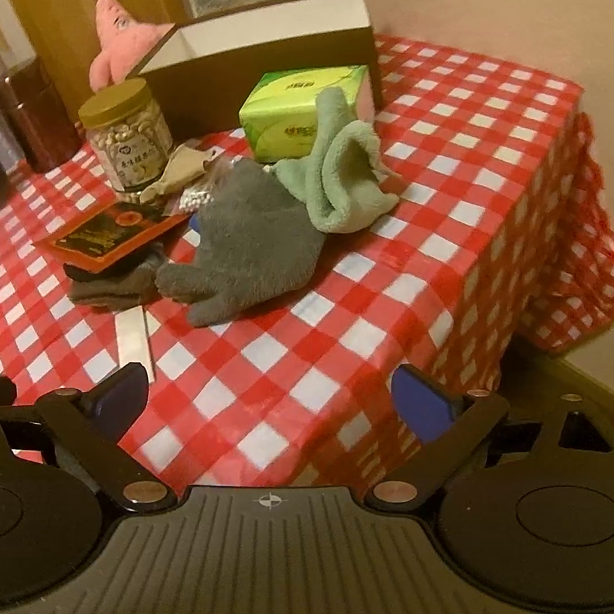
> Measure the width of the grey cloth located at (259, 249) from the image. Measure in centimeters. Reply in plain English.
Edge to edge, the grey cloth located at (259, 249) spans 15.1 centimetres.
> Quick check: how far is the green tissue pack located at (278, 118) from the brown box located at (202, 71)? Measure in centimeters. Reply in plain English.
The distance of the green tissue pack located at (278, 118) from the brown box located at (202, 71) is about 15.6 centimetres.
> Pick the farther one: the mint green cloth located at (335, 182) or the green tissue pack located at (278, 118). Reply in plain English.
Between the mint green cloth located at (335, 182) and the green tissue pack located at (278, 118), the more distant from the lens is the green tissue pack.
